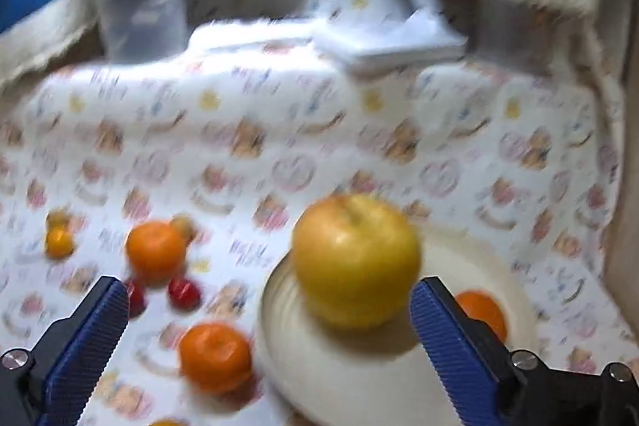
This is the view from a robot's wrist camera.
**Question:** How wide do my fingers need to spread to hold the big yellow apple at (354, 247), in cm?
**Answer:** 8.1cm

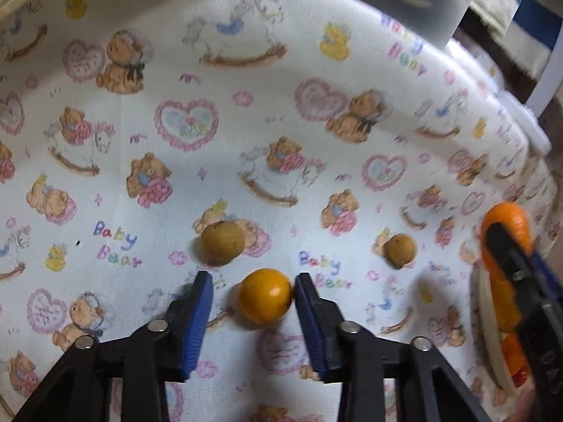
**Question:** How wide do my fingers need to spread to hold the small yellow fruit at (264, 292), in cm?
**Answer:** 2.7cm

